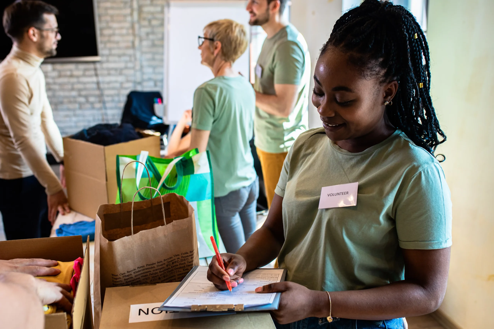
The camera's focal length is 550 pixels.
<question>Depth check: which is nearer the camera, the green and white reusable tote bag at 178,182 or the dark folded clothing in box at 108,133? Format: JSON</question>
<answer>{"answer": "green and white reusable tote bag"}</answer>
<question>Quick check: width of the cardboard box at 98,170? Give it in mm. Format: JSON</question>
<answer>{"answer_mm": 419}</answer>
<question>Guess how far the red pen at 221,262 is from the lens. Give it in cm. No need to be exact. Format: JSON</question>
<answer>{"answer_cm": 129}</answer>
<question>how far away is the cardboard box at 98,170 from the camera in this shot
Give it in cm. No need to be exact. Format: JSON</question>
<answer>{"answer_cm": 217}</answer>
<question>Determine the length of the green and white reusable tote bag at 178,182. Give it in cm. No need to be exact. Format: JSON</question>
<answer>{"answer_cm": 47}</answer>
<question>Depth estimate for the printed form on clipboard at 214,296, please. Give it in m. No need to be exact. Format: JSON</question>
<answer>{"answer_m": 1.22}</answer>
